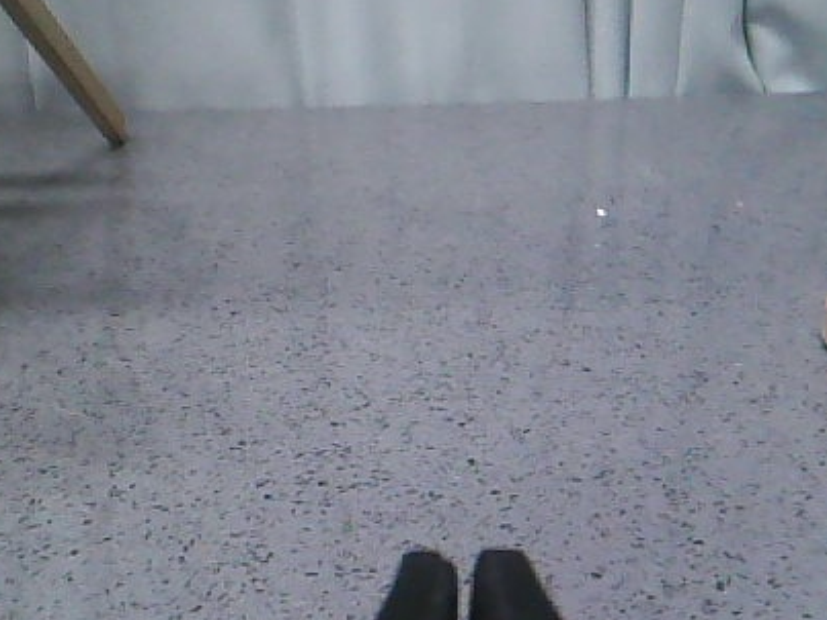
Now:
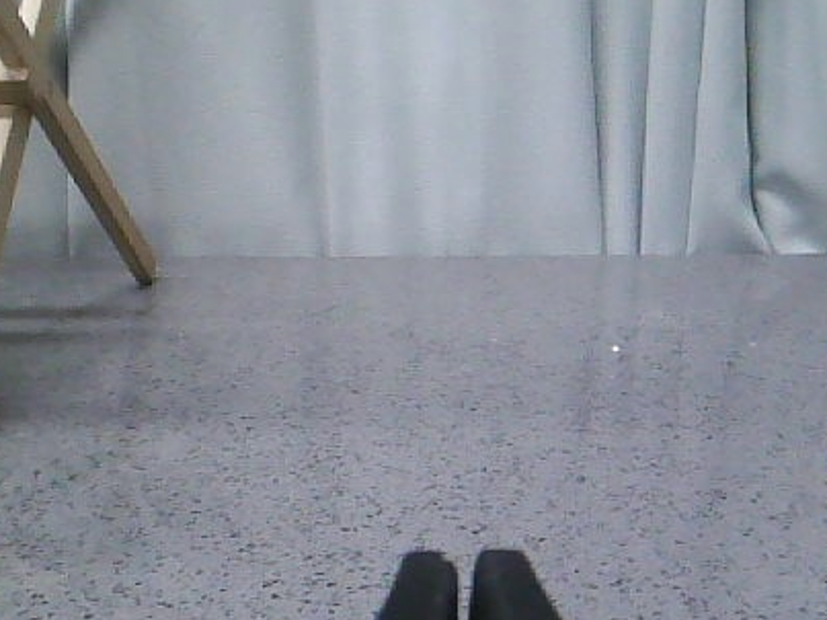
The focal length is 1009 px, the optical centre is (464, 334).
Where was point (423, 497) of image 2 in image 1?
[410, 387]
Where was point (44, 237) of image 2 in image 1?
[8, 91]
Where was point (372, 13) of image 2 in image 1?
out of view
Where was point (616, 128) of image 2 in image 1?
out of view
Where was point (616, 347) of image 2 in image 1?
[602, 211]
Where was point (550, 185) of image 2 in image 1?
[535, 26]
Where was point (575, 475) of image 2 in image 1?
[560, 359]
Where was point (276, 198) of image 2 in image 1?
[246, 46]
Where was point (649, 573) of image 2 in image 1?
[631, 464]
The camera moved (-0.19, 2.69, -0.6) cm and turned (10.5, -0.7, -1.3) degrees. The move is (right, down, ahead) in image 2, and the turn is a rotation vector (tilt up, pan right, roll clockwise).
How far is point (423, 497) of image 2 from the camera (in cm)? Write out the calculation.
In image 1: (410, 387)
Lens distortion: small
Without the rotation = (410, 387) rotated by (-10.5, 0.7, 1.3) degrees = (418, 575)
Parallax in y = 575 − 497 = 78 px
Pixels from centre = 575 − 334 = 241 px
Depth = (focal length × move down − pixels from centre × move ahead) ÷ parallax = (1009 × 2.69 − 241 × (-0.6)) ÷ 78 = (2714.21 − (-144.6)) ÷ 78 = 2858.81 ÷ 78 = 36.7 cm
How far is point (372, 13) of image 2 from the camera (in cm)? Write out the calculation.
In image 1: out of view, so can't triangulate
Depth ≈ 67.0 cm
